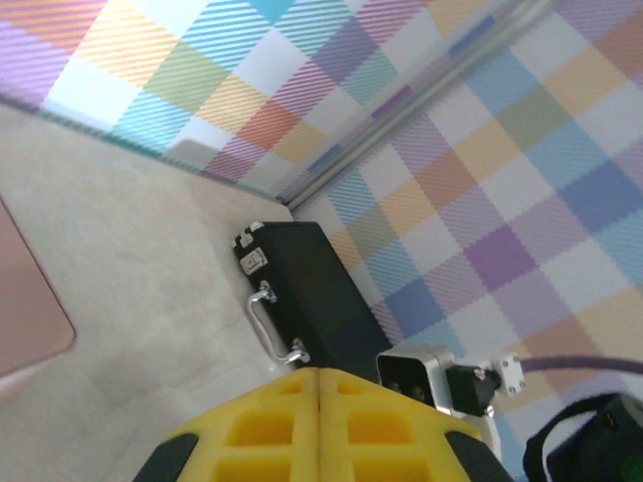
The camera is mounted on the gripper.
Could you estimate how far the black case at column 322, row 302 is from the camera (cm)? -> The depth is 59.1 cm.
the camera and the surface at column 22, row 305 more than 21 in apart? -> no
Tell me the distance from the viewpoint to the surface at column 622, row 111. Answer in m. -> 0.604 m or so.
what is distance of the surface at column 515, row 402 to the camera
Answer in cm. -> I'd estimate 62.7 cm.
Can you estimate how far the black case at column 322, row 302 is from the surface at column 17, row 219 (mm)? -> Approximately 383 mm.
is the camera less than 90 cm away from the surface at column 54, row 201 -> yes
